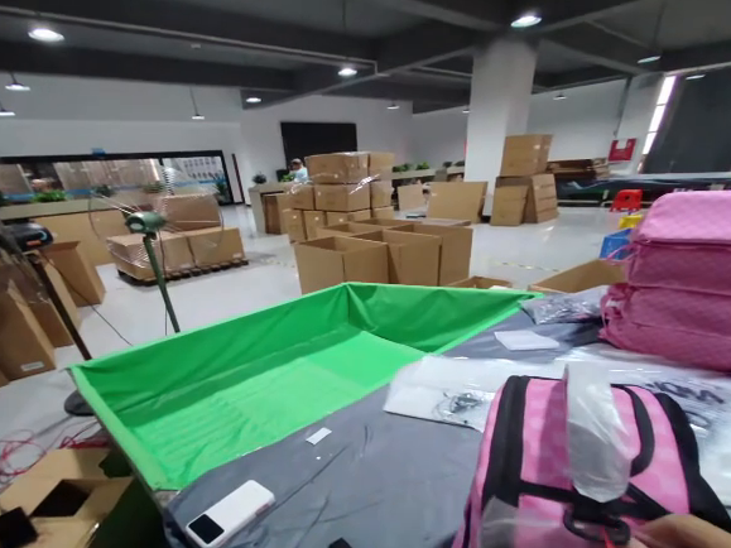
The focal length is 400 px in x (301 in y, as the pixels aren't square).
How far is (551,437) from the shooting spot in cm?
32.1

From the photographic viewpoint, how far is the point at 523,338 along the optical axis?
136.0cm

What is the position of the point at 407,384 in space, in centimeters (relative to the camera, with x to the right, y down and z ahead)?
(11.3, 39.8, 105.0)

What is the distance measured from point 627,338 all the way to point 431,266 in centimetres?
207.4

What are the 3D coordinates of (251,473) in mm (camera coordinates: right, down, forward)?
(-226, 523, 713)

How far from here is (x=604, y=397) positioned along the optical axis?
308 millimetres

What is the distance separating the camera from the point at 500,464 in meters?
0.311

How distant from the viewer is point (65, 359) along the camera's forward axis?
265.6 cm

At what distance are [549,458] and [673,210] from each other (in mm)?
1054

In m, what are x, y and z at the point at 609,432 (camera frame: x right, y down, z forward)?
(0.170, 0.148, 0.276)

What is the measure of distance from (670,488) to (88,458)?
5.272ft

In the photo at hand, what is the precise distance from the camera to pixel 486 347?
4.298 ft

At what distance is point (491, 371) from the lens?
3.749ft

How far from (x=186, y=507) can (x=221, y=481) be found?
7.9cm

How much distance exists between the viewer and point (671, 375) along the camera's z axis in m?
1.110

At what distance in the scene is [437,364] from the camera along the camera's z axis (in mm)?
1160
